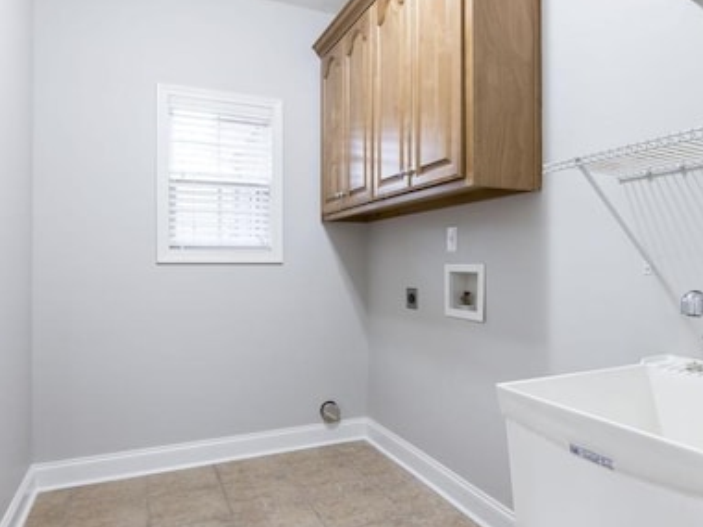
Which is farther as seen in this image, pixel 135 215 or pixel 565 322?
pixel 135 215

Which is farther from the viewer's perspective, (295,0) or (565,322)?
(295,0)

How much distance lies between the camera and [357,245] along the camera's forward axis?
11.1 feet

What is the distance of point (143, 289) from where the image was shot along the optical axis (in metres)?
2.94

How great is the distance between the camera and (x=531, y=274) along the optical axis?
1.95m

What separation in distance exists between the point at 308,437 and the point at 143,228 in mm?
1563

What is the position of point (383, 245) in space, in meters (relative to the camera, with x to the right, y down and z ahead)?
(0.21, -0.11, 3.16)

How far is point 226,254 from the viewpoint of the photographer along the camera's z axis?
3090 mm

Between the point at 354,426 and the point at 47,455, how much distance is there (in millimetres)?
1677

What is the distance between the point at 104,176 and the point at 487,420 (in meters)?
2.29

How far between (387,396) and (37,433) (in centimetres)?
184

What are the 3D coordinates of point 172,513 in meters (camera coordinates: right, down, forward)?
(-0.80, 1.13, 2.46)

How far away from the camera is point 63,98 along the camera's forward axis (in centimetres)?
278

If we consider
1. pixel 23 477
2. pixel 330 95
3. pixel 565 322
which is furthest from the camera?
pixel 330 95

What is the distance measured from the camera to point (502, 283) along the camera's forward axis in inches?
82.7

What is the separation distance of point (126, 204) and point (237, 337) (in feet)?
3.13

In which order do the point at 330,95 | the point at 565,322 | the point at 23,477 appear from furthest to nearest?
the point at 330,95, the point at 23,477, the point at 565,322

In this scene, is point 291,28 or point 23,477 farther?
point 291,28

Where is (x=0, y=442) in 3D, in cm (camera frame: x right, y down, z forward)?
(-136, 70, 215)

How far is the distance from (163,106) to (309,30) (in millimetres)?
1016

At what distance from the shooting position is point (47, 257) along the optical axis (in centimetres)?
276

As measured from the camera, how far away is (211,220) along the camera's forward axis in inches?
122

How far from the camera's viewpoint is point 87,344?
2835 millimetres
